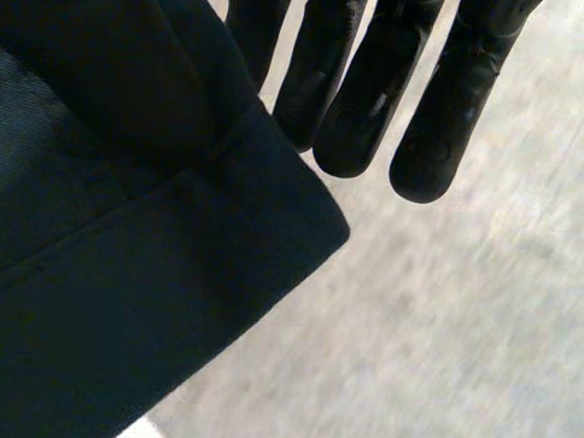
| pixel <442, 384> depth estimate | 66.0 cm |
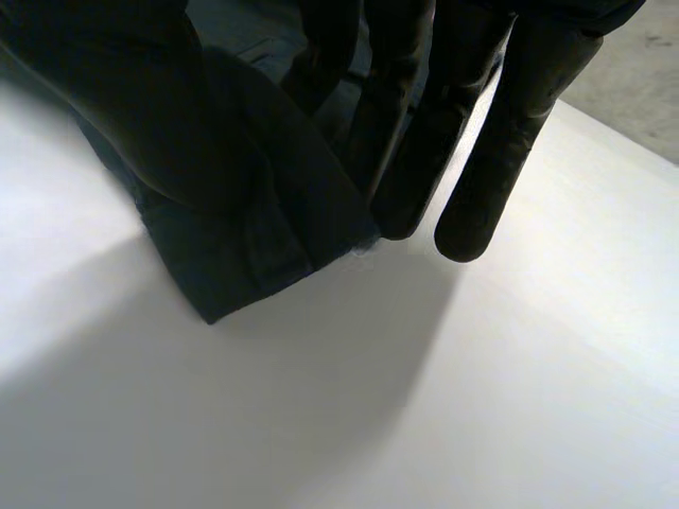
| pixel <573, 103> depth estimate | 59.2 cm |
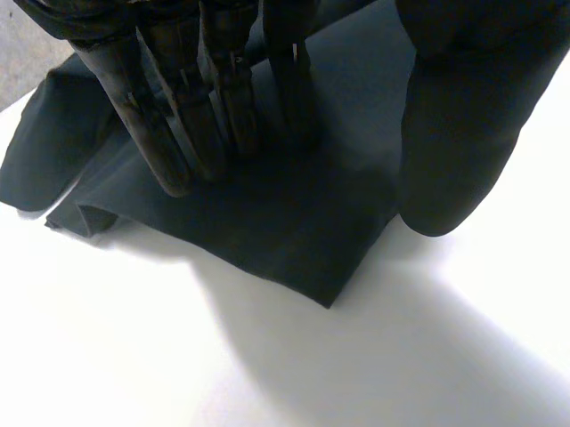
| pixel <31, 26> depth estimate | 59.0 cm |
